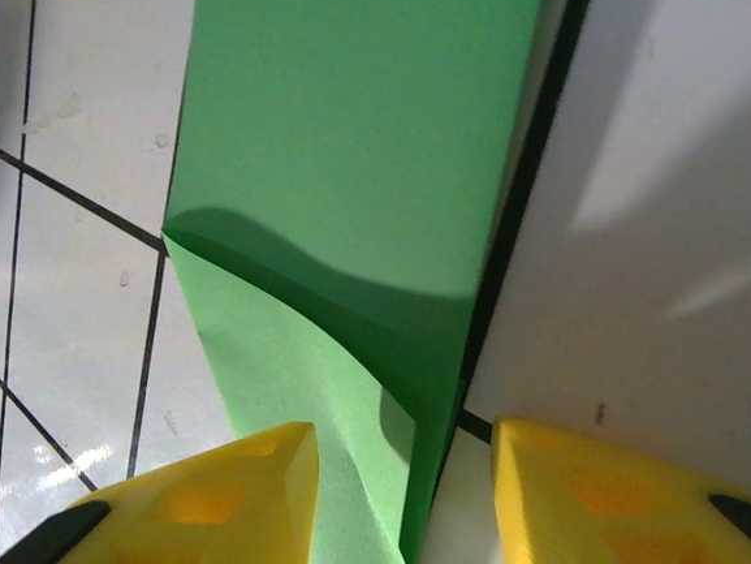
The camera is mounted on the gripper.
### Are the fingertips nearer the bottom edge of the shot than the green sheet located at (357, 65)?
yes

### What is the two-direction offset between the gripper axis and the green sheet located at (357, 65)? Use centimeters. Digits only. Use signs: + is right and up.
-0.9, 6.0

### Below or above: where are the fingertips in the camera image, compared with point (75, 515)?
above

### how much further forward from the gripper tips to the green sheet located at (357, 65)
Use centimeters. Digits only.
4.7

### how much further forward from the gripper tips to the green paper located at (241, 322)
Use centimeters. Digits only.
4.2

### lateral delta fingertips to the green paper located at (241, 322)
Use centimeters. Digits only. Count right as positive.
-4.0

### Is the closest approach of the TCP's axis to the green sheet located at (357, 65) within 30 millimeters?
no

